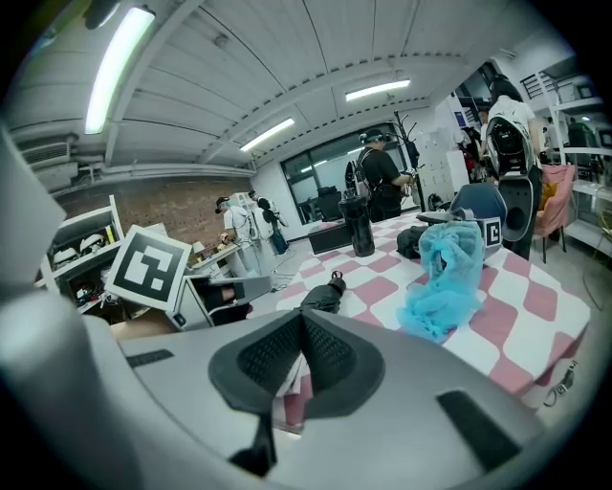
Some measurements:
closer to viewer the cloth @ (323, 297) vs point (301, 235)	cloth @ (323, 297)
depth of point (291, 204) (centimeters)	453.6
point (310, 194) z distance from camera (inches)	174.5
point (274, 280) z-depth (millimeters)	2366
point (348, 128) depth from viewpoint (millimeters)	3231
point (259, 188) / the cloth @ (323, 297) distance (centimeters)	497.8
